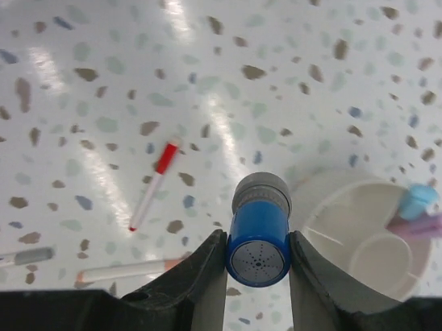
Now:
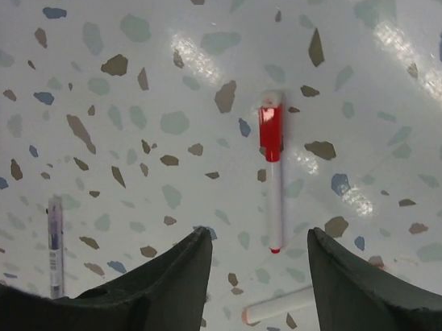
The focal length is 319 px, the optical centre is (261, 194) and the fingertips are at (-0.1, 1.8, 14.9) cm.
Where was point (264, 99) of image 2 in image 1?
[171, 139]
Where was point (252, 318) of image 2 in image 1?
[88, 278]
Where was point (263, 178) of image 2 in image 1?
[146, 181]
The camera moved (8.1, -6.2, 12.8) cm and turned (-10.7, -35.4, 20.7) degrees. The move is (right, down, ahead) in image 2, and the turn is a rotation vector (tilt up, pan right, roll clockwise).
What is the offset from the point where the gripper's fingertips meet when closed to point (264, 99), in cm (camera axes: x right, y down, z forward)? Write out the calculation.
Same point in image 1: (171, 139)
Lens distortion: small
Without the rotation = (171, 139) rotated by (10.7, 35.4, -20.7) degrees = (345, 75)
Parallax in x = 345 - 264 = 81 px
Pixels from centre = 345 - 261 = 84 px
Depth = (focal length * move right - pixels from centre * move ahead) / parallax = (319 * 8.1 - 84 * 12.8) / 81 = (2583.9 - 1075.2) / 81 = 1508.7 / 81 = 18.6 cm
Right of the camera = (x - centre x) * depth / focal length = (264 - 261) * 18.6 / 319 = 0.2 cm
Down from the camera = (y - centre y) * depth / focal length = (99 - 194) * 18.6 / 319 = -5.5 cm
From the fingertips = (right, down, depth) - fingertips = (0.2, -5.5, 18.6) - (-0.1, 1.8, 14.9) = (0.3, -7.3, 3.7) cm
Is that point where the fingertips would close? no
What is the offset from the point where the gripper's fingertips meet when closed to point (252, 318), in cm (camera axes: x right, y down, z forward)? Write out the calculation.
Same point in image 1: (88, 278)
Lens distortion: small
Without the rotation = (88, 278) rotated by (10.7, 35.4, -20.7) degrees = (323, 226)
Parallax in y = 226 - 318 = -92 px
Pixels from centre = 226 - 194 = 32 px
Depth = (focal length * move down - pixels from centre * move ahead) / parallax = (319 * (-6.2) - 32 * 12.8) / (-92) = (-1977.8 - 409.6) / (-92) = -2387.4 / (-92) = 25.9 cm
Right of the camera = (x - centre x) * depth / focal length = (252 - 261) * 25.9 / 319 = -0.7 cm
Down from the camera = (y - centre y) * depth / focal length = (318 - 194) * 25.9 / 319 = 10.1 cm
From the fingertips = (right, down, depth) - fingertips = (-0.7, 10.1, 25.9) - (-0.1, 1.8, 14.9) = (-0.6, 8.3, 11.0) cm
Is that point where the fingertips would close? no
